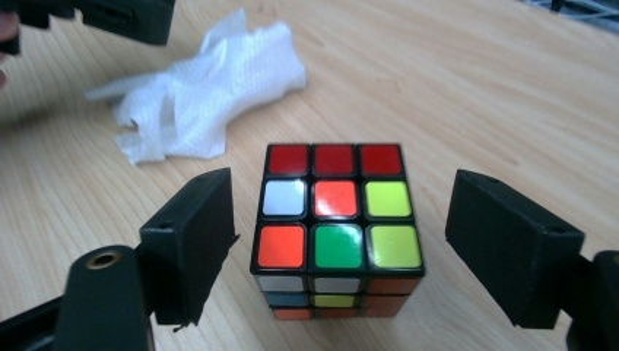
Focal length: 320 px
Using the camera axes x right, y up, z forward, what are the x, y, z coordinates of the tissue in millimeters?
Answer: (-81, 47, 202)
